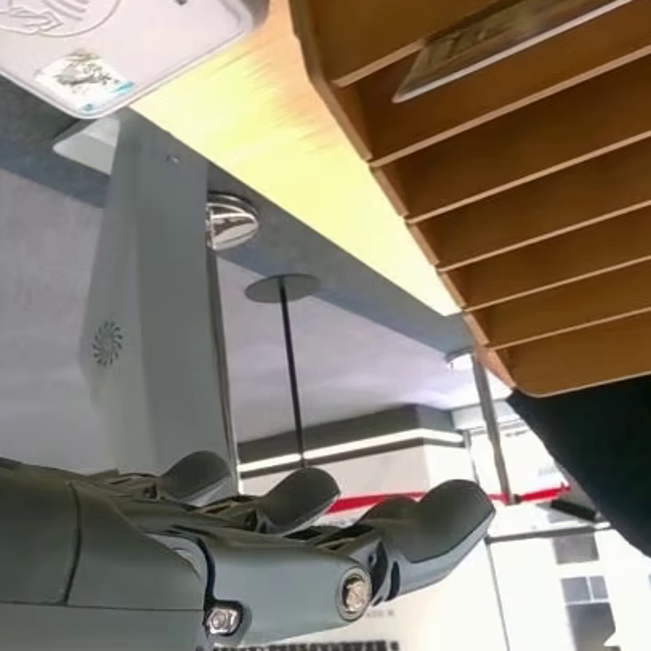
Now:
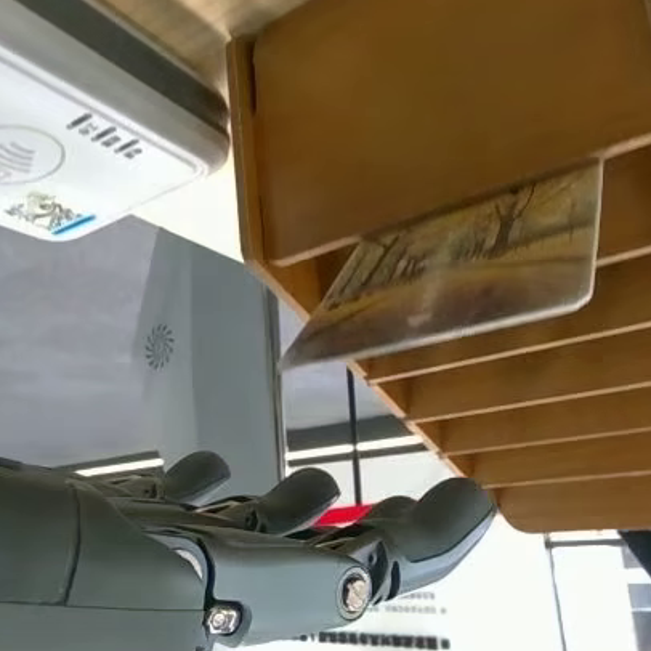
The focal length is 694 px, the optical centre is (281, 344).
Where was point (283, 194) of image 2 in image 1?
[340, 20]
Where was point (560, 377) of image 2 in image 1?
[584, 203]
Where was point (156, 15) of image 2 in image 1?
out of view
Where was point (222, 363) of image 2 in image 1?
[172, 358]
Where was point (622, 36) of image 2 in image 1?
out of view
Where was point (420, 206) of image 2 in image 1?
[482, 2]
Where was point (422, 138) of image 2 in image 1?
out of view
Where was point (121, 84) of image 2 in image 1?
out of view
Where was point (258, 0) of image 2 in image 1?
out of view
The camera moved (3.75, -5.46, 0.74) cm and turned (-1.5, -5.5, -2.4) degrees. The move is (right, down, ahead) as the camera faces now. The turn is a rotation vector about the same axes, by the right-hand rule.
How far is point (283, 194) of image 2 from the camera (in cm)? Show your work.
Same point in image 1: (340, 20)
Lens distortion: small
Without the rotation = (340, 20) rotated by (1.5, 5.5, 2.4) degrees = (423, -3)
Shift in y = -3 - 194 = -197 px
Pixels from centre = -3 - 344 = -347 px
Depth = (focal length * move down - pixels from centre * move ahead) / shift = (694 * (-5.46) - (-347) * 0.74) / (-197) = (-3789.24 - (-256.78)) / (-197) = -3532.46 / (-197) = 17.9 cm
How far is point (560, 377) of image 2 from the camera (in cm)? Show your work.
Same point in image 1: (584, 203)
Lens distortion: small
Without the rotation = (584, 203) rotated by (1.5, 5.5, 2.4) degrees = (676, 192)
Shift in y = 192 - 377 = -185 px
Pixels from centre = 192 - 344 = -152 px
Depth = (focal length * move down - pixels from centre * move ahead) / shift = (694 * (-5.46) - (-152) * 0.74) / (-185) = (-3789.24 - (-112.48)) / (-185) = -3676.76 / (-185) = 19.9 cm
